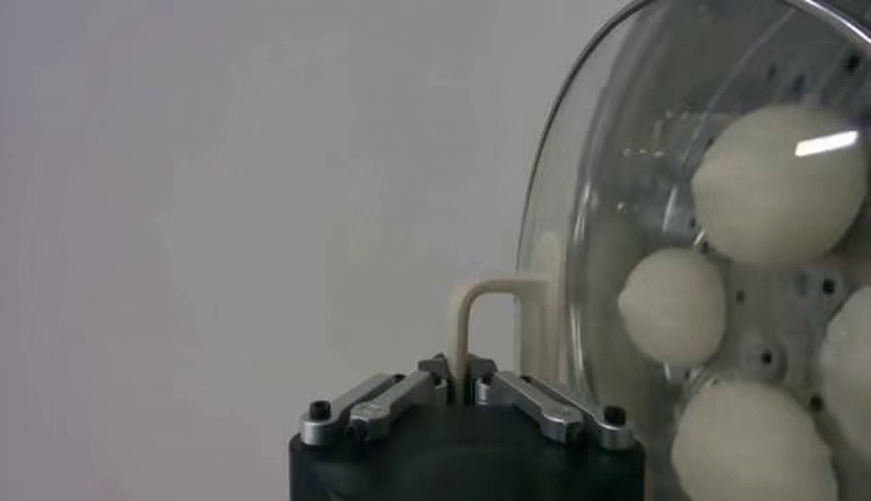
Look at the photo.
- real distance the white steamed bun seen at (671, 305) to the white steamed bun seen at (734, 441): 9 cm
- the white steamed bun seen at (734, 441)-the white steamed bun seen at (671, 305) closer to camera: the white steamed bun seen at (734, 441)
